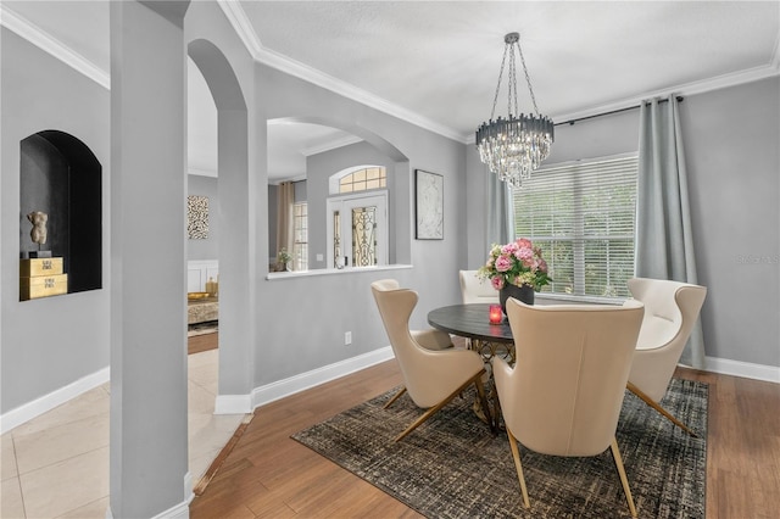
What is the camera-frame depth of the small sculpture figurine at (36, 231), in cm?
286.9
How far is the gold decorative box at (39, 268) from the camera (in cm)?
276.8
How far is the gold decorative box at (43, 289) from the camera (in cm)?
280.0
